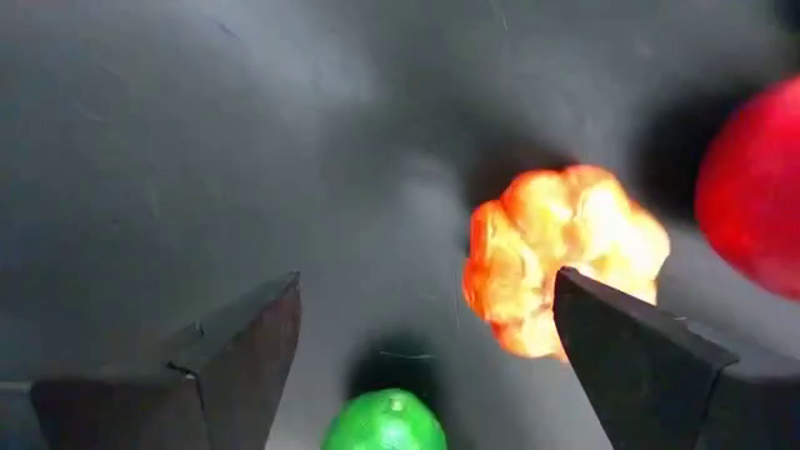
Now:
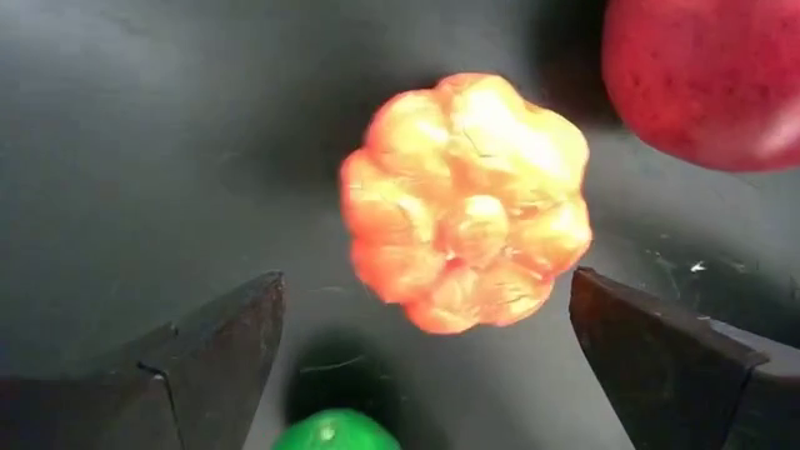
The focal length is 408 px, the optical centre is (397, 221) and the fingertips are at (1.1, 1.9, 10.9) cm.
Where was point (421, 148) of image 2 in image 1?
[547, 219]
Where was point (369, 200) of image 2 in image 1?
[498, 244]
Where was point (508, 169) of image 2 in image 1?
[607, 253]
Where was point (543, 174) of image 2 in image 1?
[632, 262]
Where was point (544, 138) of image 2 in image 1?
[639, 235]
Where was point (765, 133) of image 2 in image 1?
out of view
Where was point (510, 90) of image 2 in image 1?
[620, 192]
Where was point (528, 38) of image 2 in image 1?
[635, 149]
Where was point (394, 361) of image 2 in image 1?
[454, 366]
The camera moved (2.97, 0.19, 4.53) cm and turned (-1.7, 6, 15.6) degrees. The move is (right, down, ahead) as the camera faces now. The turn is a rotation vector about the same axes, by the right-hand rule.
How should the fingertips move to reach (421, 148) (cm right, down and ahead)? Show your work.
In image 1: (547, 219)
Lens distortion: small
With the camera's turn undone = (547, 219) rotated by (1.7, -6, -15.6) degrees = (493, 174)
Parallax in x = 493 − 421 = 72 px
Pixels from centre = 493 − 397 = 96 px
Depth = (focal length × move right − pixels from centre × move ahead) ÷ parallax = (408 × 2.97 − 96 × 4.53) ÷ 72 = (1211.76 − 434.88) ÷ 72 = 776.88 ÷ 72 = 10.8 cm
Right of the camera = (x − centre x) × depth ÷ focal length = (421 − 397) × 10.8 ÷ 408 = 0.6 cm
Down from the camera = (y − centre y) × depth ÷ focal length = (148 − 221) × 10.8 ÷ 408 = -1.9 cm
Offset = (right, down, depth) − fingertips = (0.6, -1.9, 10.8) − (1.1, 1.9, 10.9) = (-0.5, -3.8, -0.1) cm
Between the fingers? no
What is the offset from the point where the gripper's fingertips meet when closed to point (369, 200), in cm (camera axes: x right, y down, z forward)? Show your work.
In image 1: (498, 244)
Lens distortion: small
With the camera's turn undone = (498, 244) rotated by (1.7, -6, -15.6) degrees = (455, 210)
Parallax in x = 455 − 369 = 86 px
Pixels from centre = 455 − 397 = 58 px
Depth = (focal length × move right − pixels from centre × move ahead) ÷ parallax = (408 × 2.97 − 58 × 4.53) ÷ 86 = (1211.76 − 262.74) ÷ 86 = 949.02 ÷ 86 = 11.0 cm
Right of the camera = (x − centre x) × depth ÷ focal length = (369 − 397) × 11.0 ÷ 408 = -0.8 cm
Down from the camera = (y − centre y) × depth ÷ focal length = (200 − 221) × 11.0 ÷ 408 = -0.6 cm
Offset = (right, down, depth) − fingertips = (-0.8, -0.6, 11.0) − (1.1, 1.9, 10.9) = (-1.9, -2.5, 0.1) cm
Between the fingers? no
